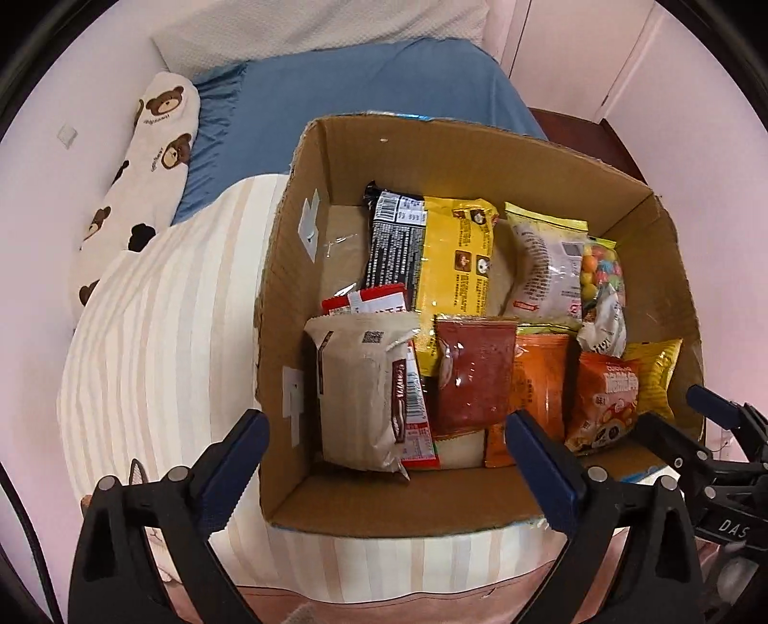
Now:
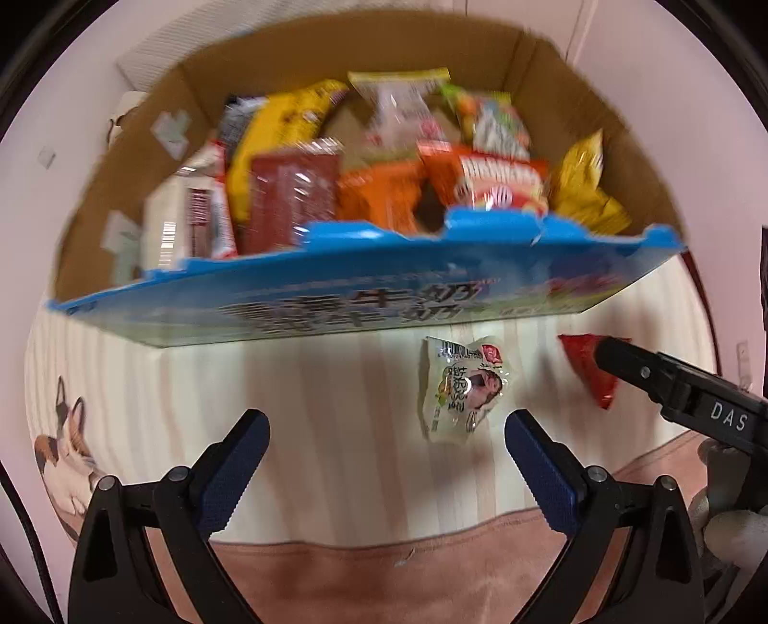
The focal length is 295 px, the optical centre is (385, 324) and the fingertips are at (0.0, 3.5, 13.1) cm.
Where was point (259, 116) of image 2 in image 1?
[425, 244]
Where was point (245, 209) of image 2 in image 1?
[429, 372]
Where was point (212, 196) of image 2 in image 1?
[408, 364]
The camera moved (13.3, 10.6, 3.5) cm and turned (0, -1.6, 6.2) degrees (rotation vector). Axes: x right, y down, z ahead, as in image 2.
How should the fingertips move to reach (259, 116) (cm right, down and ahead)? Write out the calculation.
Same point in image 1: (425, 244)
Lens distortion: too large to triangulate
Estimated depth ≈ 17.2 cm
Right of the camera ≈ -9.9 cm
Down from the camera ≈ -16.2 cm
Offset = (right, down, depth) - fingertips = (-9.9, -16.2, 17.2) - (0.0, 3.5, 13.1) = (-9.9, -19.7, 4.1) cm
Between the fingers? no
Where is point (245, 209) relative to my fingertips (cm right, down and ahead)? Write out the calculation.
Same point in image 1: (429, 372)
Lens distortion: too large to triangulate
Estimated depth ≈ 16.9 cm
Right of the camera ≈ -9.3 cm
Down from the camera ≈ -7.7 cm
Offset = (right, down, depth) - fingertips = (-9.3, -7.7, 16.9) - (0.0, 3.5, 13.1) = (-9.3, -11.2, 3.8) cm
Between the fingers? no
